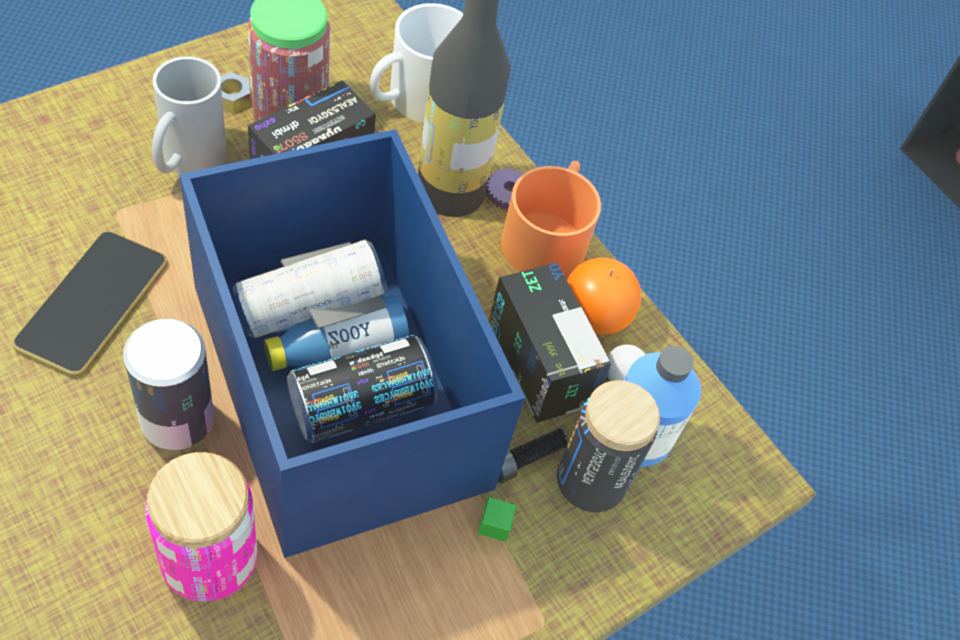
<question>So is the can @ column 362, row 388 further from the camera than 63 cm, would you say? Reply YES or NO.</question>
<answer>YES</answer>
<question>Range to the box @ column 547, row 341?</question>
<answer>104.2 cm</answer>
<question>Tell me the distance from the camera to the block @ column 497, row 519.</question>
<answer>99.1 cm</answer>
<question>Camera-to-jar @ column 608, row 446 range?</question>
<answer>93.5 cm</answer>
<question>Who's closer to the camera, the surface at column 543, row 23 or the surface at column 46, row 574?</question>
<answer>the surface at column 46, row 574</answer>
